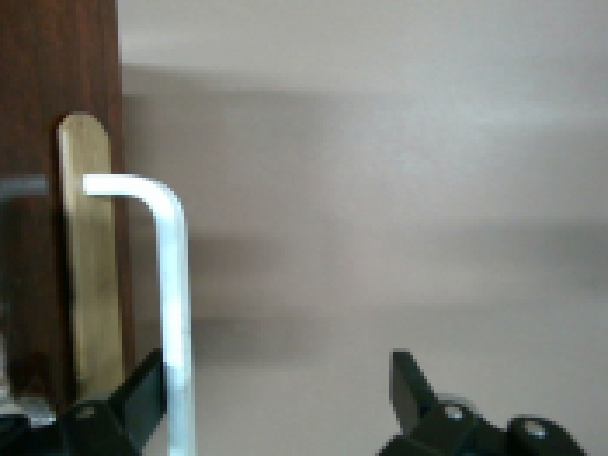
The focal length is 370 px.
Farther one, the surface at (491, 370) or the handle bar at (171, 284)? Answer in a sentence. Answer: Looking at the surface at (491, 370) and the handle bar at (171, 284), the one further back is the surface at (491, 370).
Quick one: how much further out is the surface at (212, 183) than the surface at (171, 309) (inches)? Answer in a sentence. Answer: The offset in depth of the surface at (212, 183) relative to the surface at (171, 309) is 5.6 inches.
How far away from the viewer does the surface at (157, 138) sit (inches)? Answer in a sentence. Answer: The surface at (157, 138) lies at roughly 10.7 inches from the camera.
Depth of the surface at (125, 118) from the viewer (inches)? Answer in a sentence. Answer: From where the picture was taken, the surface at (125, 118) is about 10.6 inches away.
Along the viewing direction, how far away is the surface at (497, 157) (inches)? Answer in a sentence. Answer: The z-distance from the camera to the surface at (497, 157) is 10.7 inches.
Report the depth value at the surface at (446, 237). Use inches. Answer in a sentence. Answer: The surface at (446, 237) lies at roughly 10.9 inches from the camera.
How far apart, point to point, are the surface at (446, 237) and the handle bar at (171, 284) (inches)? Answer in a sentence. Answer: The 3D distance between the surface at (446, 237) and the handle bar at (171, 284) comes to 8.4 inches.
